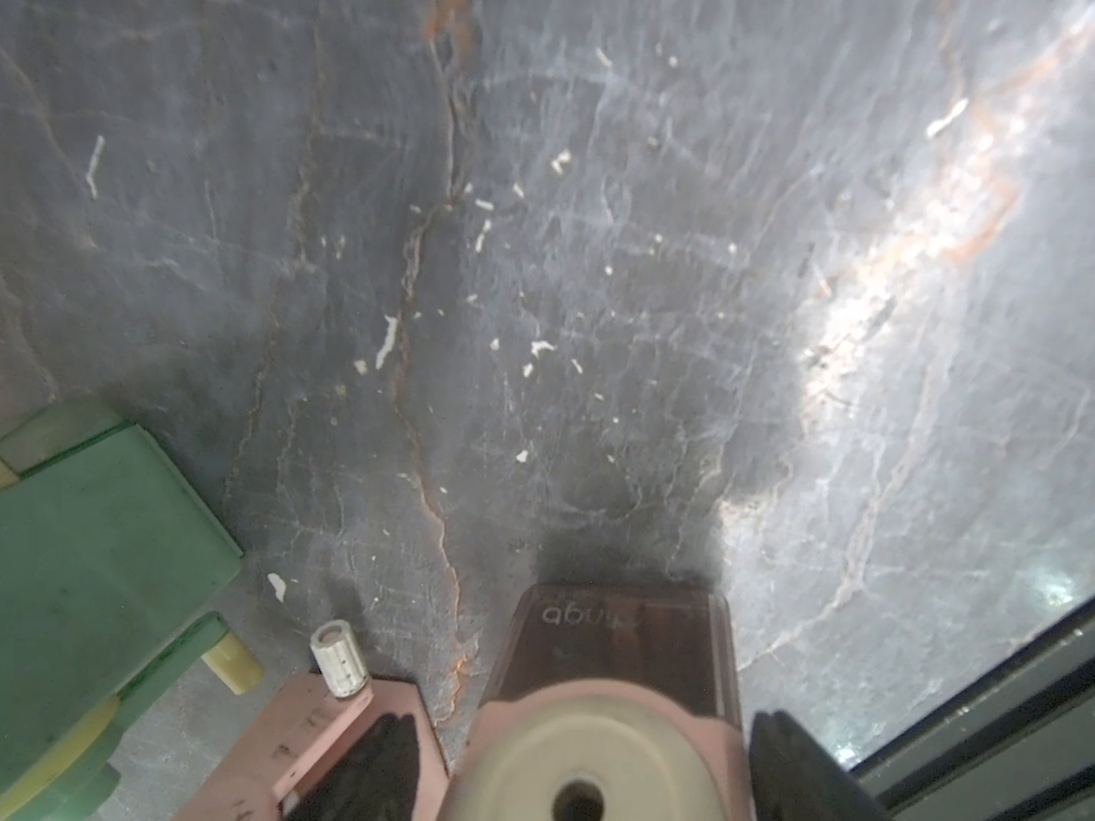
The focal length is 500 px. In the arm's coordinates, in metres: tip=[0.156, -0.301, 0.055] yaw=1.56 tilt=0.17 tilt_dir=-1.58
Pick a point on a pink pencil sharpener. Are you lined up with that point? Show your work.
Pink pencil sharpener: pixel (590, 804)
Going straight down, the gripper lands at: (580, 733)
Gap right in the image: about 0.003 m
Gap up in the image: about 0.000 m
Image right, in the arm's axes = (cos(yaw), sin(yaw)) = (cos(1.56), sin(1.56)) = (0.011, 1.000)
Image up, in the arm's axes = (-sin(yaw), cos(yaw)) = (-1.000, 0.011)
Move = gap right * image right + gap up * image up = 0.003 * (0.011, 1.000) + 0.000 * (-1.000, 0.011) = (0.000, 0.003) m
Goal = tip + move = (0.156, -0.301) + (0.000, 0.003) = (0.156, -0.298) m
Length of the move = sqrt(0.000^2 + 0.003^2) = 0.003 m
Lined up (within 0.02 m)? 0.003 < 0.02, so yes
